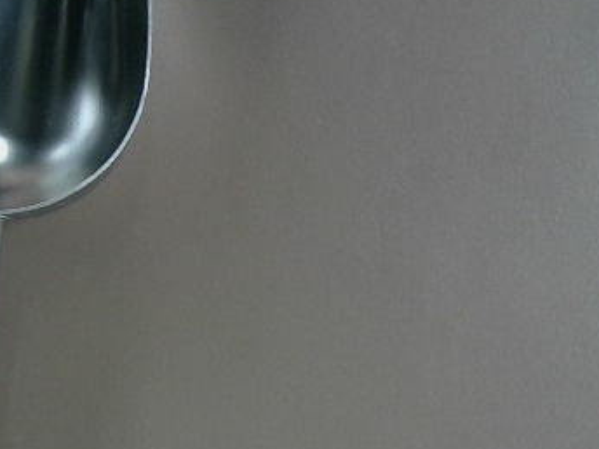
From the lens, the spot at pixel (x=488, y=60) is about 31 cm away.
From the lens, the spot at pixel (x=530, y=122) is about 31 cm away.
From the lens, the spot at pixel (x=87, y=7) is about 29 cm away.
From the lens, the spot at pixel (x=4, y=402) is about 31 cm away.
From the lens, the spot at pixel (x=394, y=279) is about 31 cm away.
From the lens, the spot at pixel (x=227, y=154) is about 31 cm away.
